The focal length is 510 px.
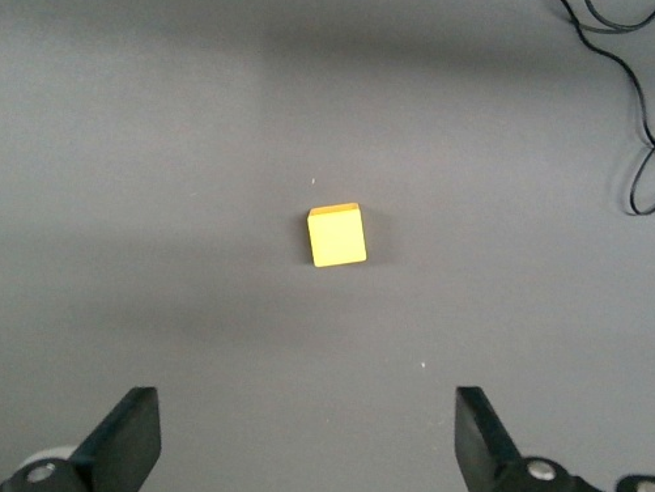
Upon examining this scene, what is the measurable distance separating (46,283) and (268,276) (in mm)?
243

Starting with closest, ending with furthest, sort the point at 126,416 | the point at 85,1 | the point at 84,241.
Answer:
the point at 126,416, the point at 85,1, the point at 84,241

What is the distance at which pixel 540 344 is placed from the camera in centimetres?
56.0

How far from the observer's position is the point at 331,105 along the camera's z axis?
50.9 centimetres

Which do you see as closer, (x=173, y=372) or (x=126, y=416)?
(x=126, y=416)

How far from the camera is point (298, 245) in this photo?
540 mm

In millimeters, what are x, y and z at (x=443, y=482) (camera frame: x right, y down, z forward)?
(136, 275, 597)

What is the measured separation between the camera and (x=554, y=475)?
103 mm

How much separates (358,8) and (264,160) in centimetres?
17.8

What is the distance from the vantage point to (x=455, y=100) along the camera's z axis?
50.7cm

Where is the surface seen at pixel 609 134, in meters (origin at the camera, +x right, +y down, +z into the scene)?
(0.291, -0.115, 0.512)

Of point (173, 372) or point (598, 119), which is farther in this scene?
point (173, 372)

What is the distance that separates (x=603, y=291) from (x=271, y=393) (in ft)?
1.253

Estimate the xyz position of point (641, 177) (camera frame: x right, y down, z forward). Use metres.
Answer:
(0.328, -0.072, 0.521)

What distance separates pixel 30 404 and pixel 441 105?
22.14 inches

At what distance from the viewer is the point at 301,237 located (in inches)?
21.18

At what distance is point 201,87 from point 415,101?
0.217 meters

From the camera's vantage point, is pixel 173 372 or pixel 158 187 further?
pixel 173 372

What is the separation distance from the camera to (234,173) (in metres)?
0.524

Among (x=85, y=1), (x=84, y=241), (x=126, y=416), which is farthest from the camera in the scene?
(x=84, y=241)

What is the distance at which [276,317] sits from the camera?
557 mm

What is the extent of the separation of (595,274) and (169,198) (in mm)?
463

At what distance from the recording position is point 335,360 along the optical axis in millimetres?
566
